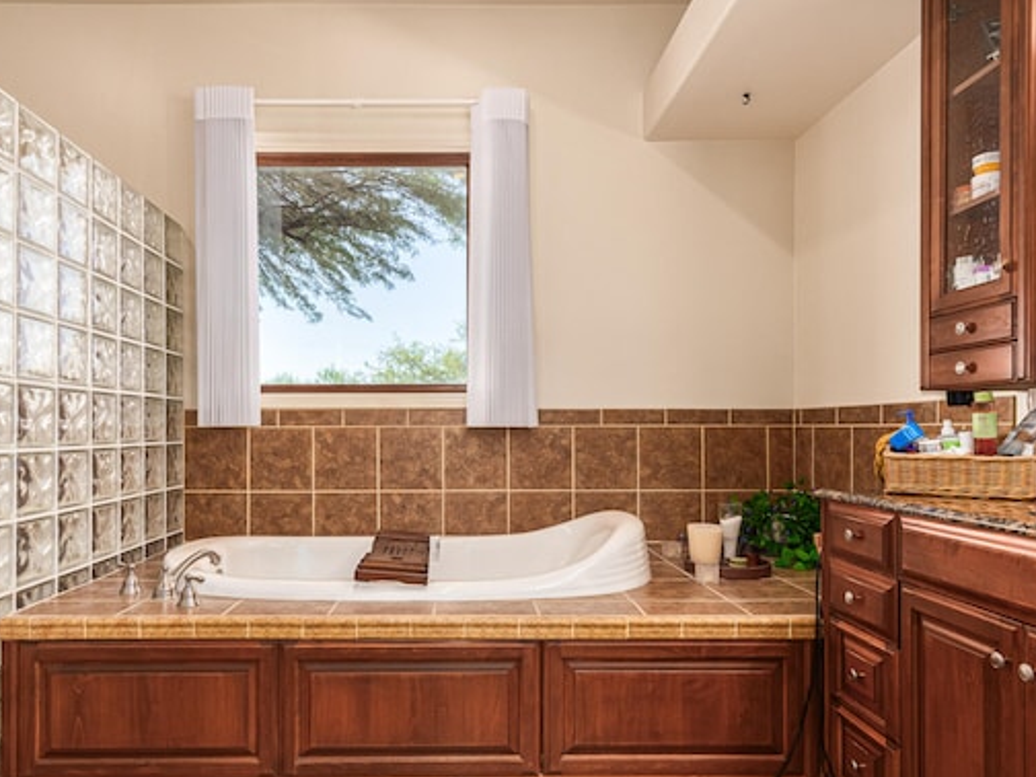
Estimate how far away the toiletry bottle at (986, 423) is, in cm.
195.0
